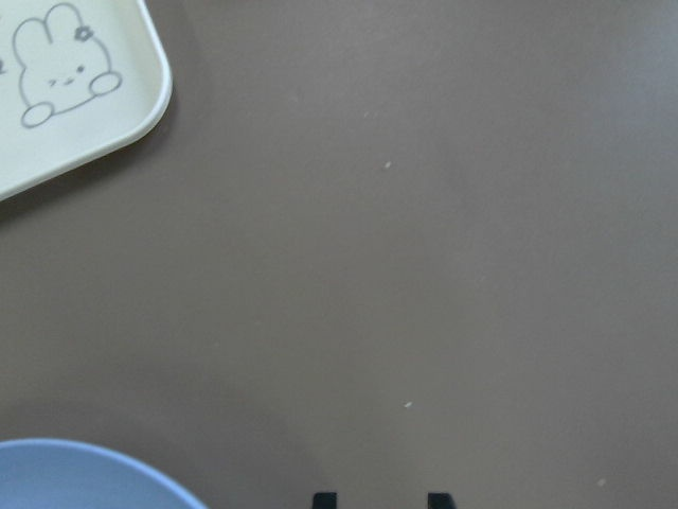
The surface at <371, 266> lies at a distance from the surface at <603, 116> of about 13.4 centimeters.
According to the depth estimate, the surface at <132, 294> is 24.6 centimeters from the camera.
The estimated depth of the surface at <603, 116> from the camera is 23.7 centimeters.
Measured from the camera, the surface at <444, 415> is 22.7 centimeters away.
